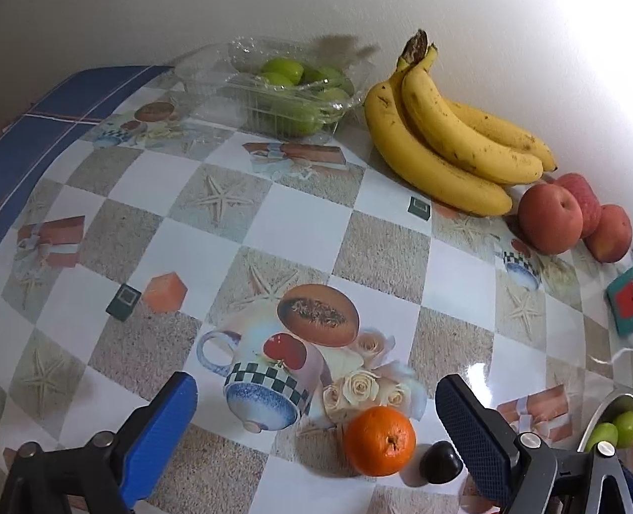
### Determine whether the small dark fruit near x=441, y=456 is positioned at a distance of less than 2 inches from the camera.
No

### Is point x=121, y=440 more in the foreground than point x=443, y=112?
Yes

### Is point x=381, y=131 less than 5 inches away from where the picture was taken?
No

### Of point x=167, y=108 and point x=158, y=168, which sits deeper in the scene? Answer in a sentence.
It's point x=167, y=108.

